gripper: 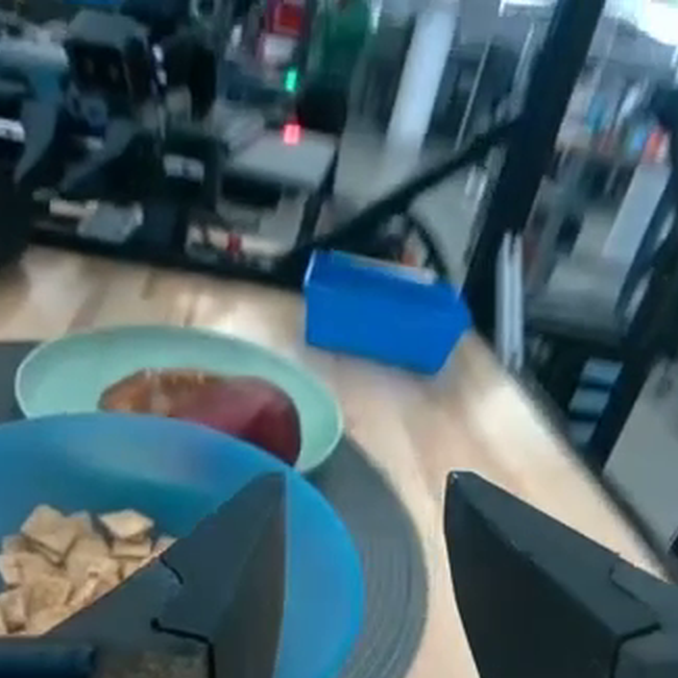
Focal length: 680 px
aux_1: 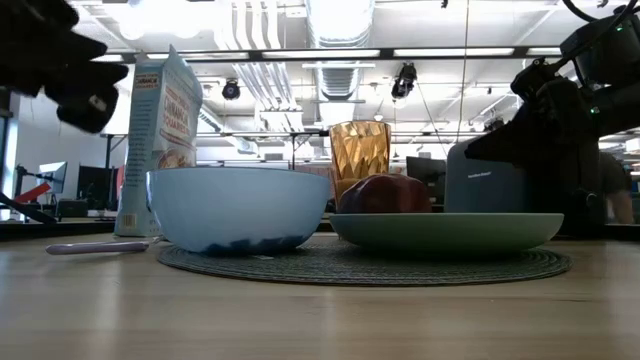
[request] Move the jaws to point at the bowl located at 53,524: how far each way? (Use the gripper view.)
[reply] left: 0.123 meters and down: 0.105 meters
